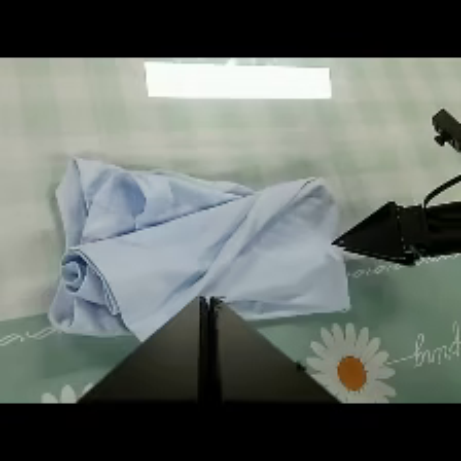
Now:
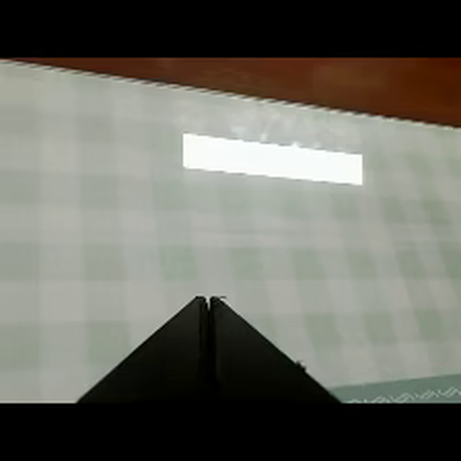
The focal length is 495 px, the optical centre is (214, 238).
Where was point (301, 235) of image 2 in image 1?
[237, 142]
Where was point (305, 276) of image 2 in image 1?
[243, 180]
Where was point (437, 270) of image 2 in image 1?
[369, 164]
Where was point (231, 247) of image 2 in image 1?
[171, 159]
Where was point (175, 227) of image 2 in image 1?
[116, 145]
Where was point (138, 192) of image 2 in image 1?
[77, 115]
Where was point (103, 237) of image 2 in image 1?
[48, 160]
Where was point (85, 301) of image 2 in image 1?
[37, 219]
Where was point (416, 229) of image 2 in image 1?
[349, 127]
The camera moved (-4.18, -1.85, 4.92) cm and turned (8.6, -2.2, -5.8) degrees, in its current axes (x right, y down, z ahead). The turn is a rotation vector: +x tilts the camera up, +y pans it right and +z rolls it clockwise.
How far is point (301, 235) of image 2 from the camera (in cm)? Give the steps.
In image 1: (237, 142)
Lens distortion: small
With the camera's turn undone = (237, 142) rotated by (-8.6, 2.2, 5.8) degrees = (261, 221)
Parallax in x = 261 - 301 = -40 px
Pixels from centre = 261 - 214 = 47 px
Depth = (focal length * move right - pixels from centre * move ahead) / parallax = (495 * (-4.18) - 47 * 4.92) / (-40) = (-2069.1 - 231.24) / (-40) = -2300.34 / (-40) = 57.5 cm
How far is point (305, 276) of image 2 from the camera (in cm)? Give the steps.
In image 1: (243, 180)
Lens distortion: small
With the camera's turn undone = (243, 180) rotated by (-8.6, 2.2, 5.8) degrees = (264, 259)
Parallax in x = 264 - 305 = -41 px
Pixels from centre = 264 - 214 = 50 px
Depth = (focal length * move right - pixels from centre * move ahead) / parallax = (495 * (-4.18) - 50 * 4.92) / (-41) = (-2069.1 - 246) / (-41) = -2315.1 / (-41) = 56.5 cm
